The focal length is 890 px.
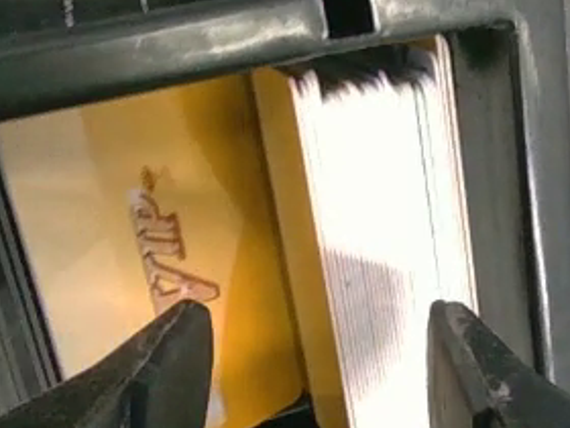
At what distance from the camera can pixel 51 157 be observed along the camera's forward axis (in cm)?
17.2

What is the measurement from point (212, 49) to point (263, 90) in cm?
4.3

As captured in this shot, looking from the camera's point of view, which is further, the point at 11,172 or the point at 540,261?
the point at 11,172

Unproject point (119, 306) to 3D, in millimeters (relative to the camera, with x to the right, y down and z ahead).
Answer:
(-34, 19, 184)

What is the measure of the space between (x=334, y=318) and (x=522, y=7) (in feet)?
0.218

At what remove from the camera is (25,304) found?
177mm

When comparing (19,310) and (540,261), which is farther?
(19,310)

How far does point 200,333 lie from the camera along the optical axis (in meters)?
0.133

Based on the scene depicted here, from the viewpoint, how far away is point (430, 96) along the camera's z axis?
0.499 feet

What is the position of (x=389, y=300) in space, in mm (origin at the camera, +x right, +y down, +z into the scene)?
(20, 16, 164)

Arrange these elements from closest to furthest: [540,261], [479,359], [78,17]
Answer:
[479,359] → [540,261] → [78,17]

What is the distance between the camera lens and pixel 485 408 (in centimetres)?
9.1

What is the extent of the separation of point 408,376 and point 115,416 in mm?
87

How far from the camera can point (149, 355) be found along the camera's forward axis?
113 millimetres

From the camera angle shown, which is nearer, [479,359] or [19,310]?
[479,359]

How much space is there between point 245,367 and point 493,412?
11.3cm

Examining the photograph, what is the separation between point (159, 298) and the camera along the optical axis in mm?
187

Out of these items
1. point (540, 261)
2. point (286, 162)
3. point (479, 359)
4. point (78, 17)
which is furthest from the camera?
point (78, 17)

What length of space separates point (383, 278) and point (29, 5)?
9.2 cm

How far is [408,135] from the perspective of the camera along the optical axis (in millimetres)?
154

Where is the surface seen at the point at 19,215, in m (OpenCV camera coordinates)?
(-0.050, 0.000, 0.173)

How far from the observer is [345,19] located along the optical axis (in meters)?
0.126
